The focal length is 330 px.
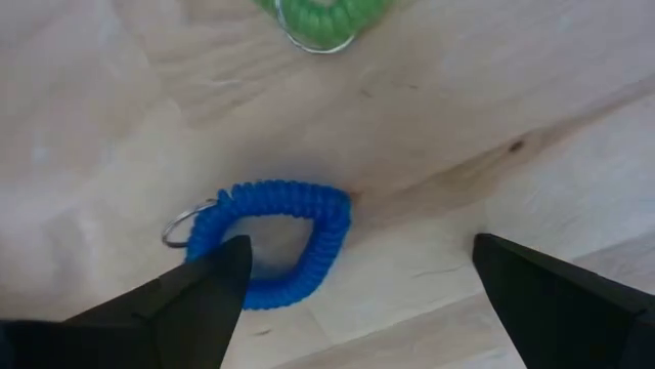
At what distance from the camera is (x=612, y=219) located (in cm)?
10.2

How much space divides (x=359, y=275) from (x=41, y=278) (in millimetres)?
133

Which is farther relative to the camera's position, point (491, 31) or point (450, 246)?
point (450, 246)

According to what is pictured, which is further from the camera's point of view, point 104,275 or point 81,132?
point 104,275

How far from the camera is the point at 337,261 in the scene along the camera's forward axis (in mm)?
119

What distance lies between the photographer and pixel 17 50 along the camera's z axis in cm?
10.4

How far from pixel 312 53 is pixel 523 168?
0.071 m

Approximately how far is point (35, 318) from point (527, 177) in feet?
0.678

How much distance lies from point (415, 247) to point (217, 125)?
0.077 metres

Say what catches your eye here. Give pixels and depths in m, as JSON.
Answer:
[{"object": "blue spring keychain", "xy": [274, 244], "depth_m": 0.119}, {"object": "green keychain", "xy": [319, 19], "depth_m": 0.089}]

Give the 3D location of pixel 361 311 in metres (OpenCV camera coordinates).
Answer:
(0.012, 0.047, 0.126)

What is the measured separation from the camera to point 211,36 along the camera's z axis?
9.6cm

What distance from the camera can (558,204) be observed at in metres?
0.102

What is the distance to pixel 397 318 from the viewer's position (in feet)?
0.410

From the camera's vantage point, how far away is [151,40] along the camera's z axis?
0.321 ft

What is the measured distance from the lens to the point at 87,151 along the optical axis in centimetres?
11.4

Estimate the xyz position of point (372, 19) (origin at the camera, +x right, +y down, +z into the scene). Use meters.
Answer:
(0.011, -0.045, 0.089)
